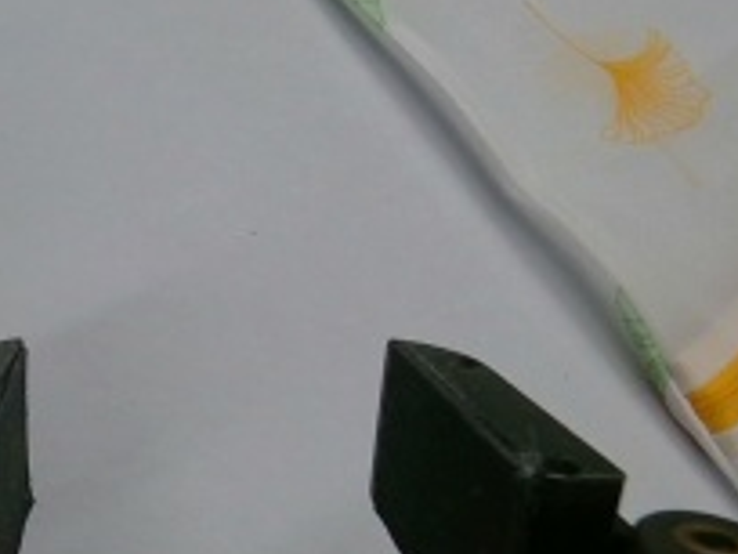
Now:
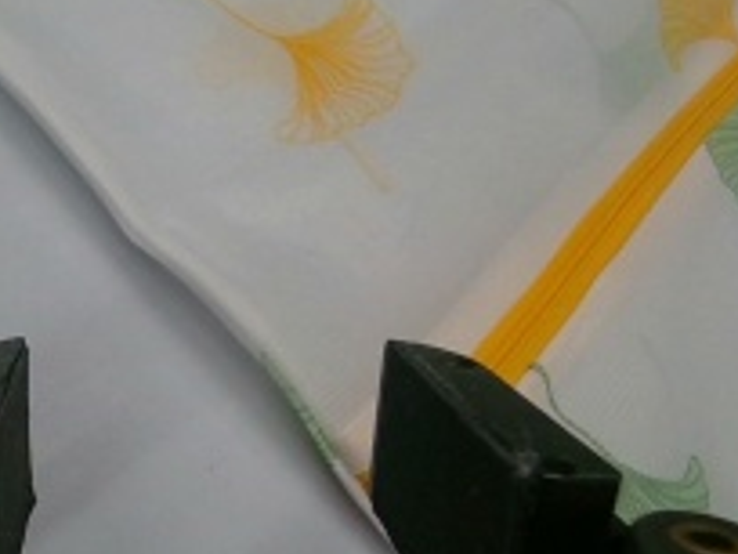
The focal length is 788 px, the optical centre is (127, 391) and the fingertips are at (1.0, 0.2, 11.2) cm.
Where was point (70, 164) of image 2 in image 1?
[458, 135]
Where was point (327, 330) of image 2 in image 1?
[658, 279]
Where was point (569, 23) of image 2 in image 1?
out of view
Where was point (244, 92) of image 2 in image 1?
[575, 100]
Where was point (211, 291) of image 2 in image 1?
[569, 239]
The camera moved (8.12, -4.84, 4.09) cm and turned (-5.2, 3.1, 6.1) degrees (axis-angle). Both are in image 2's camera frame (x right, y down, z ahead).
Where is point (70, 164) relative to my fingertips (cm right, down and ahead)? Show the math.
Same point in image 1: (458, 135)
Lens distortion: small
Corrected for the turn = (458, 135) rotated by (5.2, -3.1, -6.1) degrees = (387, 27)
Disparity in x = 387 - 70 = 317 px
Pixels from centre = 387 - 127 = 260 px
Depth = (focal length · move right - pixels from centre · move ahead) / disparity = (788 · 8.12 - 260 · 4.09) / 317 = (6398.56 - 1063.4) / 317 = 5335.16 / 317 = 16.8 cm
Right of the camera = (x - centre x) · depth / focal length = (70 - 127) · 16.8 / 788 = -1.2 cm
Down from the camera = (y - centre y) · depth / focal length = (164 - 391) · 16.8 / 788 = -4.8 cm
Offset = (right, down, depth) - fingertips = (-1.2, -4.8, 16.8) - (1.0, 0.2, 11.2) = (-2.2, -5.0, 5.6) cm
Between the fingers? no
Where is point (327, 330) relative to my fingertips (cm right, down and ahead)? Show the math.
Same point in image 1: (658, 279)
Lens distortion: small
Corrected for the turn = (658, 279) rotated by (5.2, -3.1, -6.1) degrees = (590, 157)
Disparity in x = 590 - 327 = 263 px
Pixels from centre = 590 - 127 = 463 px
Depth = (focal length · move right - pixels from centre · move ahead) / disparity = (788 · 8.12 - 463 · 4.09) / 263 = (6398.56 - 1893.67) / 263 = 4504.89 / 263 = 17.1 cm
Right of the camera = (x - centre x) · depth / focal length = (327 - 127) · 17.1 / 788 = 4.3 cm
Down from the camera = (y - centre y) · depth / focal length = (330 - 391) · 17.1 / 788 = -1.3 cm
Offset = (right, down, depth) - fingertips = (4.3, -1.3, 17.1) - (1.0, 0.2, 11.2) = (3.3, -1.5, 5.9) cm
Between the fingers? no
